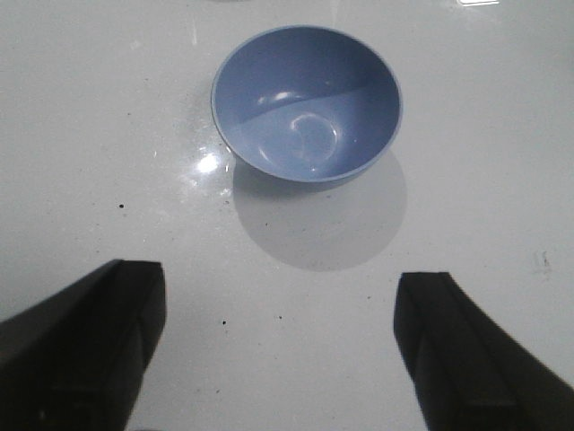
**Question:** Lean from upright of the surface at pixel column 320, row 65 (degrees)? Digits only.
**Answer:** 24

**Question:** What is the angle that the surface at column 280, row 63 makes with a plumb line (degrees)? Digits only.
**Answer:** 21

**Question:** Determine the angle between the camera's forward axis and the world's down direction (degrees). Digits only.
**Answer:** 24

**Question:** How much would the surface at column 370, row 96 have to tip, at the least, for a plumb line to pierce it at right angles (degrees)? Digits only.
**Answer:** 66

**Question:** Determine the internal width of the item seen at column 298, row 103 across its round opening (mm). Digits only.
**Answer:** 128

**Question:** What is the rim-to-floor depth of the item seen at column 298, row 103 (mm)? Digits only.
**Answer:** 56

